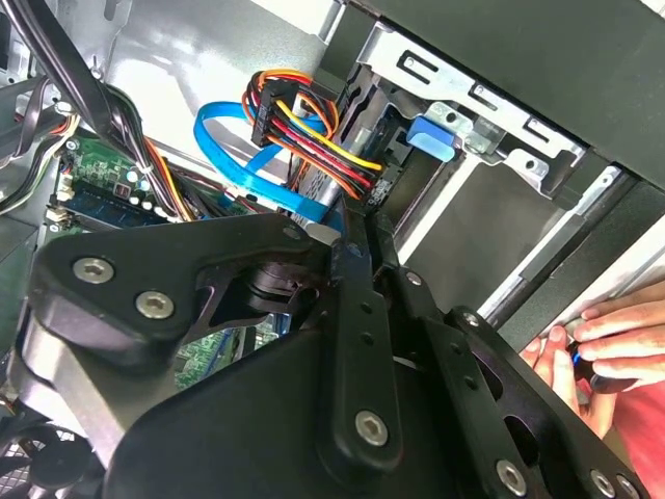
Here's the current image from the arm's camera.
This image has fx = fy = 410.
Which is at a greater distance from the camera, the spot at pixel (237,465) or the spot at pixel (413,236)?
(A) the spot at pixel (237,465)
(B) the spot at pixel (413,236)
B
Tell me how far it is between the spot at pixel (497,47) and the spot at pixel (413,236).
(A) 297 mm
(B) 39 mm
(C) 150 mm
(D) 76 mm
D
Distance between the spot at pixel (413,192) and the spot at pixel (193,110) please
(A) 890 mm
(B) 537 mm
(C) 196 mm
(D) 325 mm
C
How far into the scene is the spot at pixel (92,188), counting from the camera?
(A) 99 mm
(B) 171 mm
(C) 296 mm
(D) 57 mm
C
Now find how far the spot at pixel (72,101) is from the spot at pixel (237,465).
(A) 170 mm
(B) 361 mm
A
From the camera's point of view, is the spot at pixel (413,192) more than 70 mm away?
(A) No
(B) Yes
B
